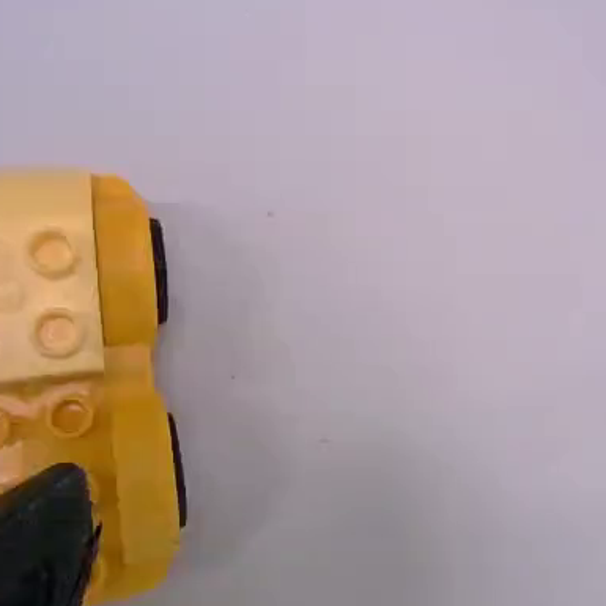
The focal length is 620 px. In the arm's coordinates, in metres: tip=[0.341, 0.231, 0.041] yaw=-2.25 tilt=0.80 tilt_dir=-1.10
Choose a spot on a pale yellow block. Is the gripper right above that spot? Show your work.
Pale yellow block: at (0, 241)
Where the gripper would land: (272, 469)
Error right in the picture: about -0.064 m
Error up in the picture: about 0.046 m
Picture right, in the arm's axes = (cos(yaw), sin(yaw)) = (cos(-2.25), sin(-2.25)) = (-0.628, -0.778)
Picture up, in the arm's axes = (-sin(yaw), cos(yaw)) = (0.778, -0.628)
Move = error right * picture right + error up * picture up = -0.064 * (-0.628, -0.778) + 0.046 * (0.778, -0.628) = (0.076, 0.021) m
New position = tip + move = (0.341, 0.231) + (0.076, 0.021) = (0.417, 0.252) m
Length of the move = sqrt(0.076^2 + 0.021^2) = 0.079 m
Lined up (within 0.02 m)? 0.079 >= 0.02, so no
